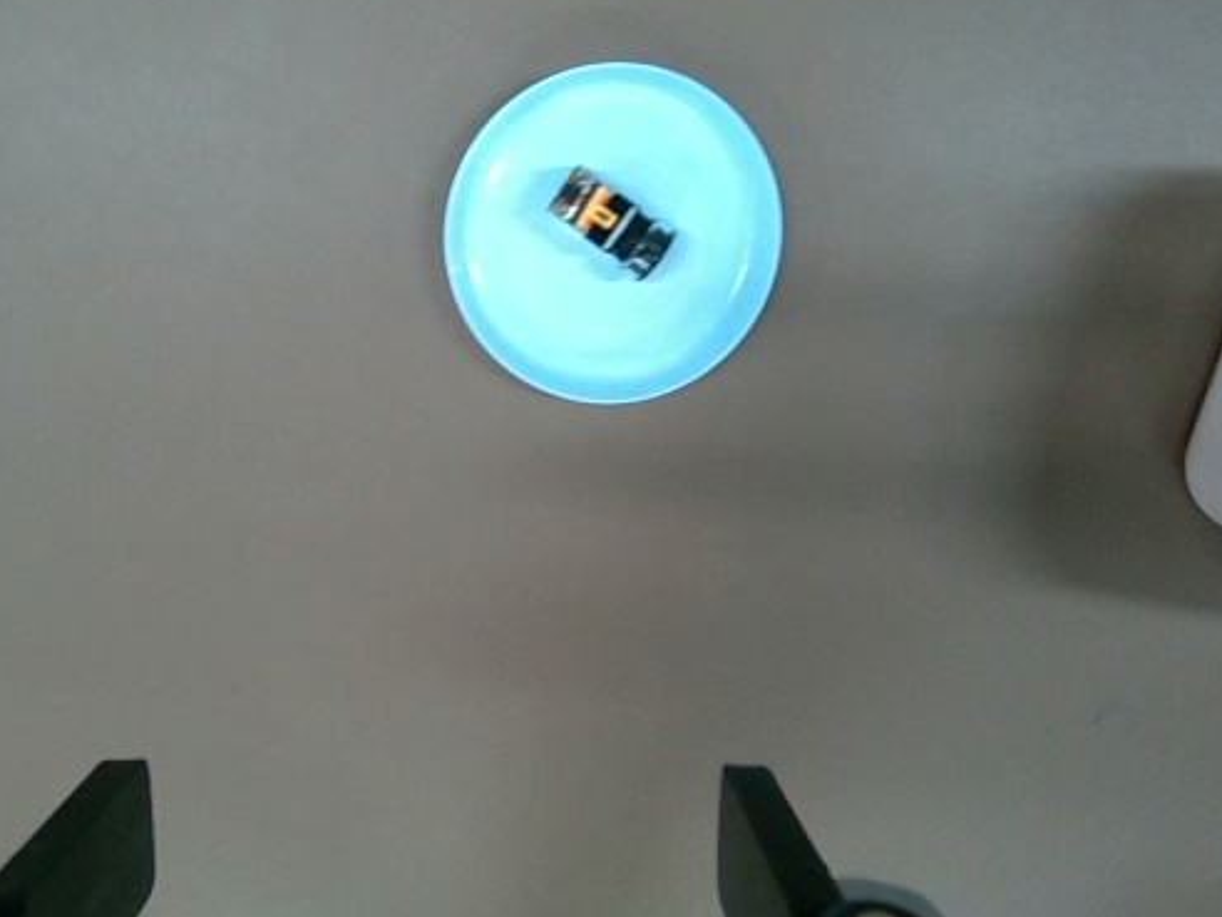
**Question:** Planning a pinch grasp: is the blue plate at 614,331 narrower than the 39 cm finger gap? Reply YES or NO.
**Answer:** YES

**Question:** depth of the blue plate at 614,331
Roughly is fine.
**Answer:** 56 cm

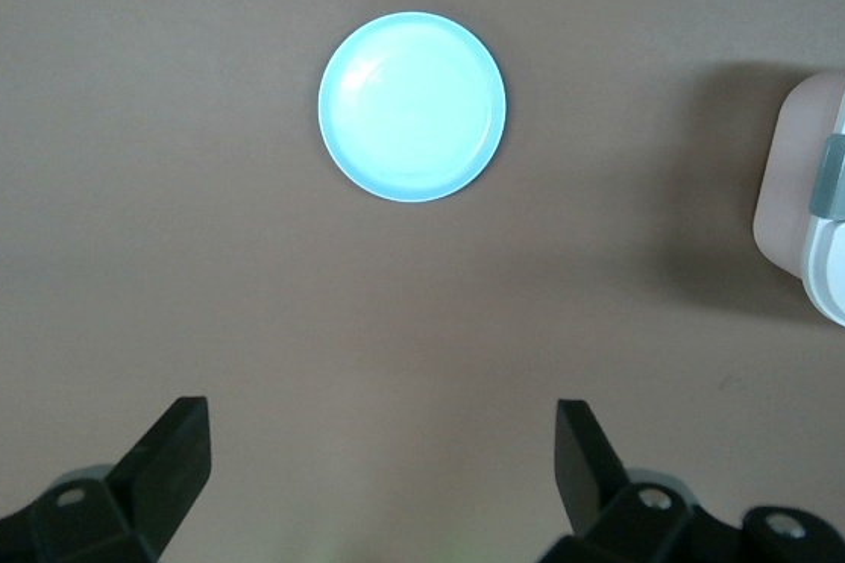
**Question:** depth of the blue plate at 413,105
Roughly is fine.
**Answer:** 59 cm

